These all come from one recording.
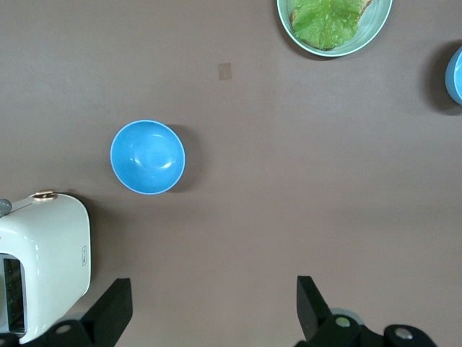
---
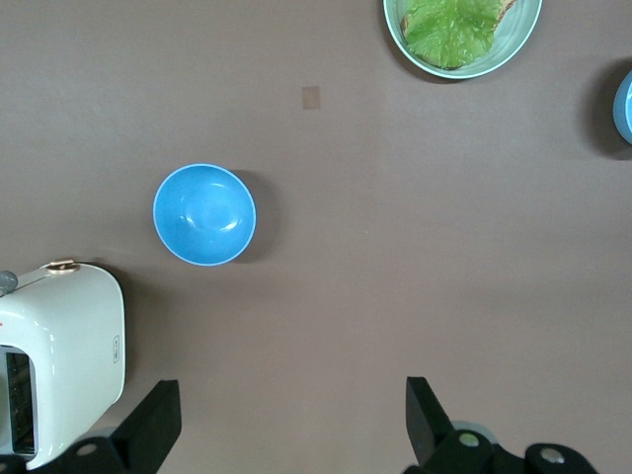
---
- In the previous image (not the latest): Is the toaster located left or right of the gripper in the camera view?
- left
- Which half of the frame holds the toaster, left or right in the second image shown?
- left
